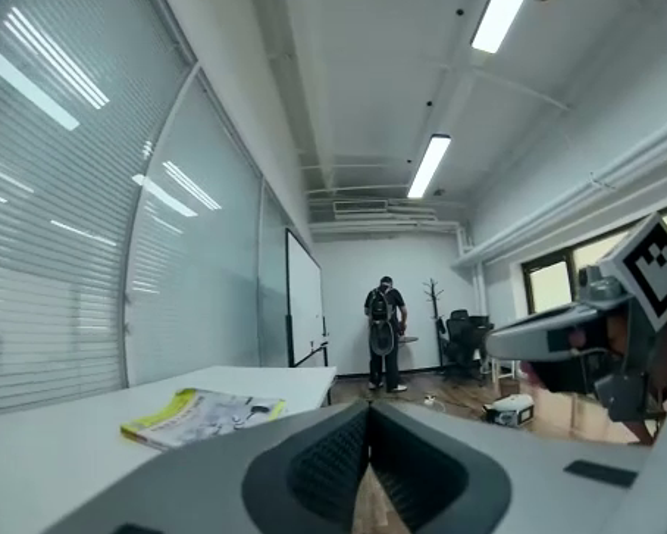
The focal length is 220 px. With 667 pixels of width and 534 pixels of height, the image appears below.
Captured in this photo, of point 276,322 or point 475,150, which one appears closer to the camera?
point 276,322

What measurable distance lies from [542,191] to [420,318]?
2.710 metres

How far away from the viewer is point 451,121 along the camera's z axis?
2123 mm

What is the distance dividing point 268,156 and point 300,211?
128.7cm

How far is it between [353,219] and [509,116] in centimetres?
278.1

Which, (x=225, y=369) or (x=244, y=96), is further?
(x=244, y=96)

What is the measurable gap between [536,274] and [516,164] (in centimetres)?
165.7

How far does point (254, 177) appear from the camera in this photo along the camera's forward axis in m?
1.754

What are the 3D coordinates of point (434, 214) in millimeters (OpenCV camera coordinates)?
(1817, -1003, 3770)

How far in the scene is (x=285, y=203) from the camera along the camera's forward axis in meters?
2.569

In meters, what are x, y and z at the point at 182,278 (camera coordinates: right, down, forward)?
(-0.656, 0.040, 0.887)

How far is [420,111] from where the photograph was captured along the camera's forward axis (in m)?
2.263

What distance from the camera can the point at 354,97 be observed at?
2.192m

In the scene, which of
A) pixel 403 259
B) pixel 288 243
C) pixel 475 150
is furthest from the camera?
pixel 403 259

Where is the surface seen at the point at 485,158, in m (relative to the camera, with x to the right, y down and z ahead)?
(2.193, -1.683, 2.693)

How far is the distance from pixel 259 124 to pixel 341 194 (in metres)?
2.278

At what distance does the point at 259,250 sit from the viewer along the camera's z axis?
1757mm

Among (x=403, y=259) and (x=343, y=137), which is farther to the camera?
(x=403, y=259)

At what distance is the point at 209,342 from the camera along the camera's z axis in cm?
100.5

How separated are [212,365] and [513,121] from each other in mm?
3794

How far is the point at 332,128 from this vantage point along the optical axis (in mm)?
2627

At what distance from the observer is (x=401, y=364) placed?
347.5 centimetres

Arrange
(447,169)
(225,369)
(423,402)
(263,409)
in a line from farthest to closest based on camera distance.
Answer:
(447,169)
(423,402)
(225,369)
(263,409)
